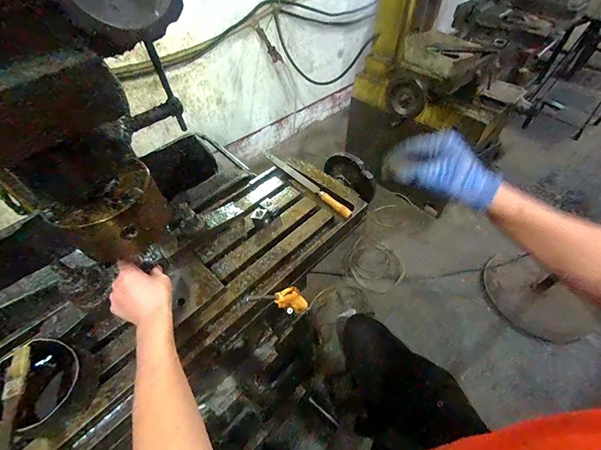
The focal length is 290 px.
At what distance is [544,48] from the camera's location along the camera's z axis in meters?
1.11

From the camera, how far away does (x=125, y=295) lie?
15.65 inches

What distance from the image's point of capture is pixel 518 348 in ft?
4.16

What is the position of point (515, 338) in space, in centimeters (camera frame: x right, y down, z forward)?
(94.9, 50.0, 128.2)

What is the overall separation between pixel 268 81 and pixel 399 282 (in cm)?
147.1

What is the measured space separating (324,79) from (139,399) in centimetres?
227.1

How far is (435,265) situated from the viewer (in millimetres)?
1467

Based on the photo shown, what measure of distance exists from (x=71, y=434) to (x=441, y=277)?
1.45m

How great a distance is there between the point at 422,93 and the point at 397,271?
0.85m

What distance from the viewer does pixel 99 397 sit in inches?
15.80

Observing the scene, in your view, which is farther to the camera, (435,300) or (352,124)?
(352,124)

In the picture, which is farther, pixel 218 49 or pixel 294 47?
pixel 294 47

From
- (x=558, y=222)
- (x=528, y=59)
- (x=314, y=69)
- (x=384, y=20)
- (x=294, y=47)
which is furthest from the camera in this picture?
(x=314, y=69)

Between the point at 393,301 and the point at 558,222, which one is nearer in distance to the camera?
the point at 558,222

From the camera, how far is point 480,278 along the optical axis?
4.505ft

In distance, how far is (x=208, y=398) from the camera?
541mm

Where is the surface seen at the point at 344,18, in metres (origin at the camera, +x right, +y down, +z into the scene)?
(0.304, -1.428, 2.008)

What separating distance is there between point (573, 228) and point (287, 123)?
2.03 meters

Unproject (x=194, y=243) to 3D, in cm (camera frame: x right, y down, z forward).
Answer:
(-19.5, 3.4, 53.8)

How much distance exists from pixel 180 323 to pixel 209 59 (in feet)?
4.93

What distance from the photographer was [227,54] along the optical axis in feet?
5.16

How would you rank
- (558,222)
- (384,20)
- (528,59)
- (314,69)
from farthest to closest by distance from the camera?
(314,69)
(384,20)
(528,59)
(558,222)

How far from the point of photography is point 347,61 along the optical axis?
224.8 cm
